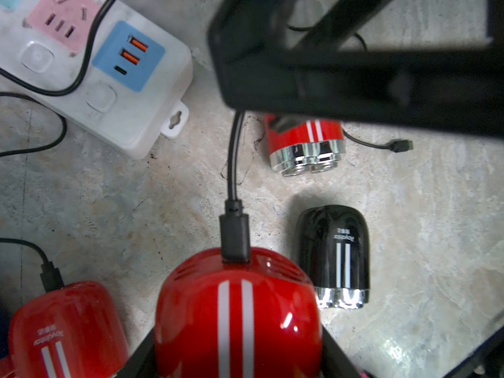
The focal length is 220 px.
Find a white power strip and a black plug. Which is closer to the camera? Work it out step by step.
White power strip: pixel (126, 104), depth ≈ 14.1 cm
Black plug: pixel (234, 220), depth ≈ 8.0 cm
Compare the depths: 8.0 < 14.1
Closer to the camera: black plug
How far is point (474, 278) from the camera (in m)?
0.206
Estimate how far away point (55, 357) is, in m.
0.122
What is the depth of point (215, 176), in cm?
17.6
